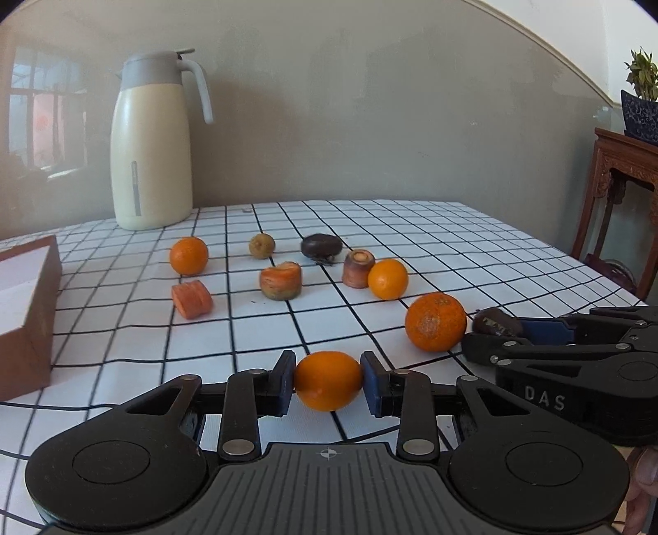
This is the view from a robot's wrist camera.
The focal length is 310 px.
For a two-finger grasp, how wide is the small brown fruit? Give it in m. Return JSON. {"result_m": 0.028}
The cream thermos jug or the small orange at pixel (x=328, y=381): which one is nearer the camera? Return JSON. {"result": "small orange"}
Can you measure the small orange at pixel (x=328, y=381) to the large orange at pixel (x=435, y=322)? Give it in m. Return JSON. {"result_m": 0.094}
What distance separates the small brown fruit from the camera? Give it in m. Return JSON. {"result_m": 0.315}
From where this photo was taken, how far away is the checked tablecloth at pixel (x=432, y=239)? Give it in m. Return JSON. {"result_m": 0.426}
